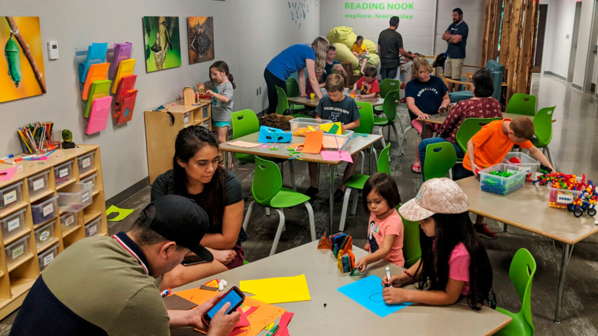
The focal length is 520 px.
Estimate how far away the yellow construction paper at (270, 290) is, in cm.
227.5
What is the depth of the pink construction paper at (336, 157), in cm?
432.4
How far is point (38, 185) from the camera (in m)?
3.576
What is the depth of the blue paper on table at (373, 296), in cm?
223.2
